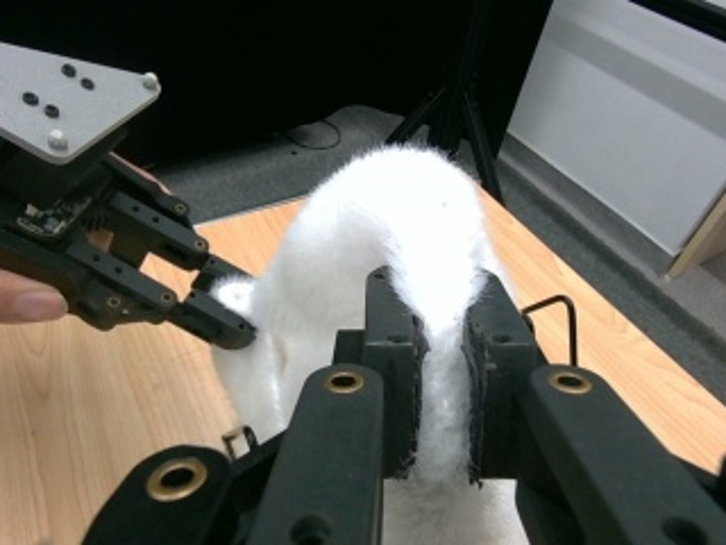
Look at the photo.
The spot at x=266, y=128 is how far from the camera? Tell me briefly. In this image, the depth of the spot at x=266, y=128 is roughly 161.2 cm.
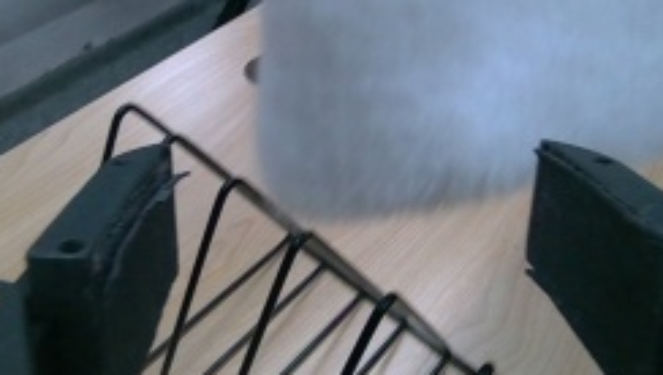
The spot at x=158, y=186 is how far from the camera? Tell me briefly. In this image, the depth of the spot at x=158, y=186 is roughly 9.3 cm.
